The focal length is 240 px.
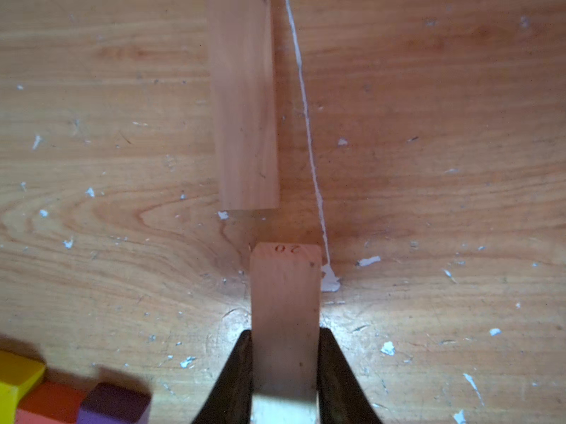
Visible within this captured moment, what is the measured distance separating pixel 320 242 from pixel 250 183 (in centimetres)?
4.2

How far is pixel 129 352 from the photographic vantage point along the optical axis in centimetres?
12.9

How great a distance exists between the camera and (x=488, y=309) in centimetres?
11.2

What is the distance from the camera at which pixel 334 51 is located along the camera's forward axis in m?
0.100

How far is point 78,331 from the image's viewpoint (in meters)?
0.129

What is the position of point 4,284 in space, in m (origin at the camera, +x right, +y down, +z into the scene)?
(-0.145, 0.036, 0.127)

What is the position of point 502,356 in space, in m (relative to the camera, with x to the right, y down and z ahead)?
(0.107, 0.066, 0.116)

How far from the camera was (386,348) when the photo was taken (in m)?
0.119

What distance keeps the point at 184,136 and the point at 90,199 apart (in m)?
0.056

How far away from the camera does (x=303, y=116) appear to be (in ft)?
0.343

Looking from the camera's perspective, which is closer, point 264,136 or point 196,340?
point 264,136

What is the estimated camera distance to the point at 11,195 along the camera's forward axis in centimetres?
12.0

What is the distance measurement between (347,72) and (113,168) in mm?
115

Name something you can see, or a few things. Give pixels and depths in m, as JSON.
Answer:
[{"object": "plain block", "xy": [286, 286], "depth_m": 0.083}]

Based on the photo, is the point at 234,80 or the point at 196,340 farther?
the point at 196,340

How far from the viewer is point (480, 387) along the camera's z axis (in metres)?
0.119

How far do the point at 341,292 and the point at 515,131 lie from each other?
101mm
